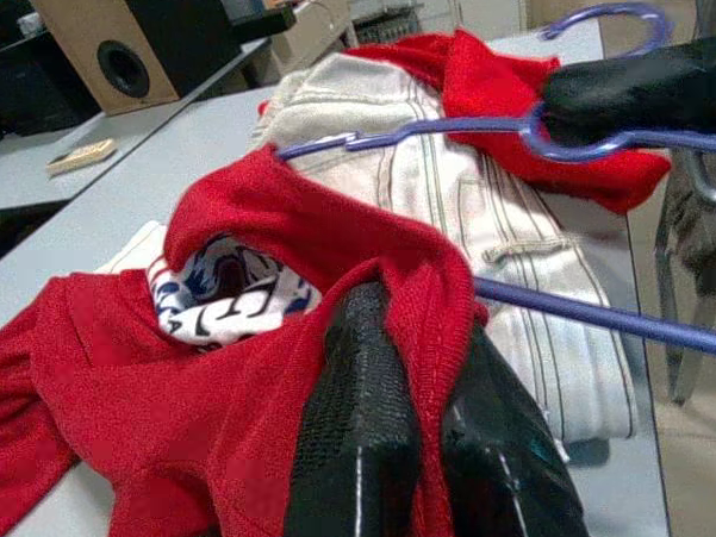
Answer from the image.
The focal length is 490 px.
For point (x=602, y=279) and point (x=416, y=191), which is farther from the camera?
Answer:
Point (x=416, y=191).
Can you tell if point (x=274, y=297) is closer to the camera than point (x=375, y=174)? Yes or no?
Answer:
Yes.
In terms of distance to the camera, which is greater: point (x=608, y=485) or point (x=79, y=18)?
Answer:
Point (x=79, y=18).
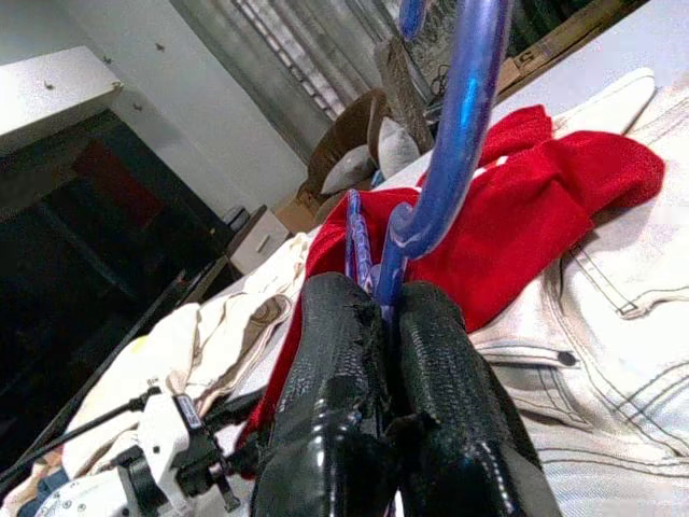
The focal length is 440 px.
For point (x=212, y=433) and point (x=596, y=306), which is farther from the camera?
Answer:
Point (x=212, y=433).
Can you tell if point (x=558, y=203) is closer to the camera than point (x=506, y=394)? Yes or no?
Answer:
No.
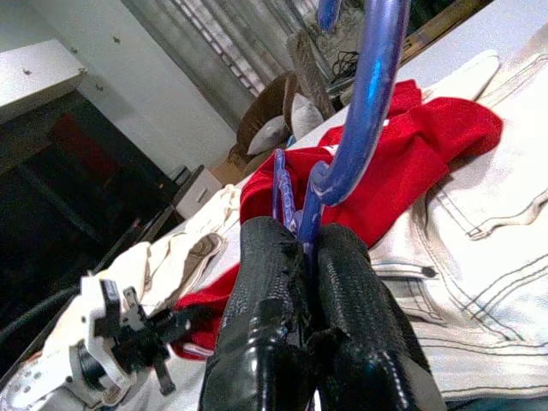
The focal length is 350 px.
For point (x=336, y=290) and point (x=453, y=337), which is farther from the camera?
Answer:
Point (x=453, y=337).
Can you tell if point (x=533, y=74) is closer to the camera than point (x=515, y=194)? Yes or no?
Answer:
No.
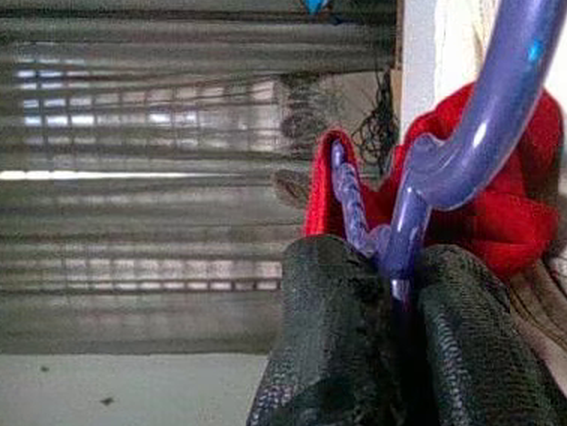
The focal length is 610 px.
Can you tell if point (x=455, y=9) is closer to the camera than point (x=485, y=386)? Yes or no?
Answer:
No.
